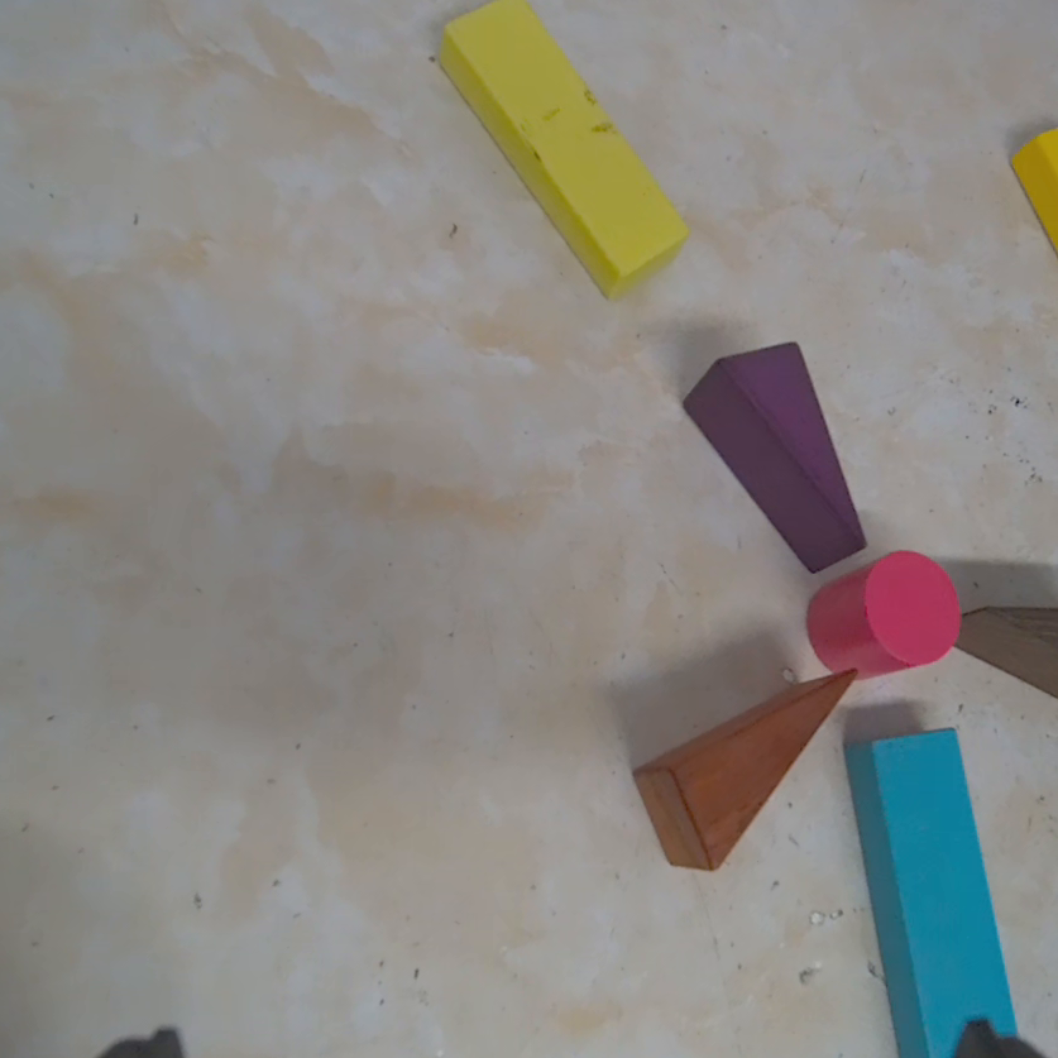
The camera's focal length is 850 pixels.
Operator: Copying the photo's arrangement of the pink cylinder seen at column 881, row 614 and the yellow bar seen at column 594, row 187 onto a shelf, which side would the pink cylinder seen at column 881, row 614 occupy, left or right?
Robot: Right
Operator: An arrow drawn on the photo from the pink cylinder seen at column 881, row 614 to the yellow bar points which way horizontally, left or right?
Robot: Left
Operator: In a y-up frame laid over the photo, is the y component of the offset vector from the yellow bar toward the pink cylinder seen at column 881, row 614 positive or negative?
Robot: Negative
